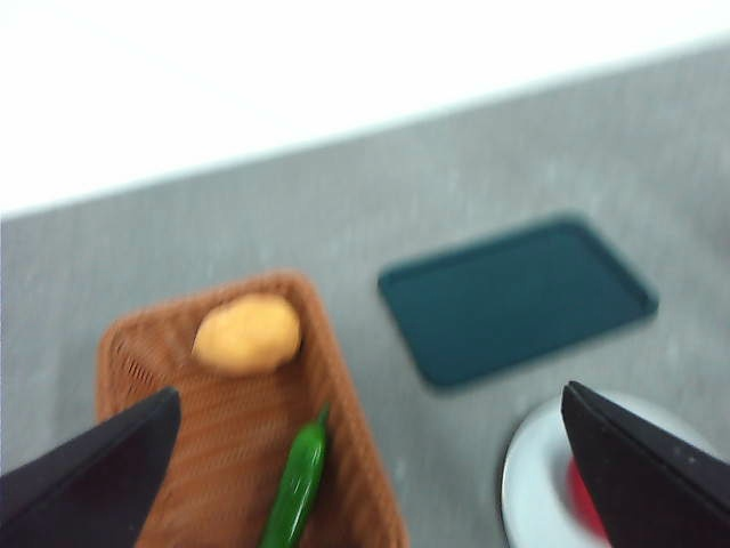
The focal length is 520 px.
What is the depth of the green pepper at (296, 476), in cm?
40.4
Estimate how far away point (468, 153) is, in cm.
73.7
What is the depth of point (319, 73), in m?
0.713
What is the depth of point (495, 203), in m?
0.665
